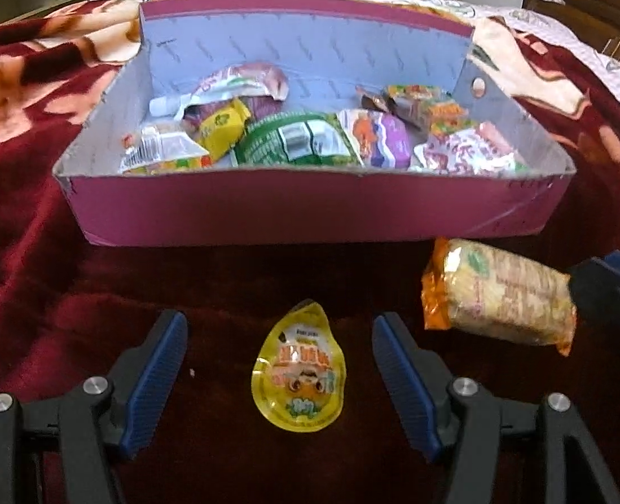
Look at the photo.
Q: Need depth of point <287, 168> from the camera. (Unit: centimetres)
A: 12.6 centimeters.
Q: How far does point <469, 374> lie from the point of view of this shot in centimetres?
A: 13.9 centimeters.
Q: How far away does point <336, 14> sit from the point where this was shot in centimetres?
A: 21.6 centimeters.
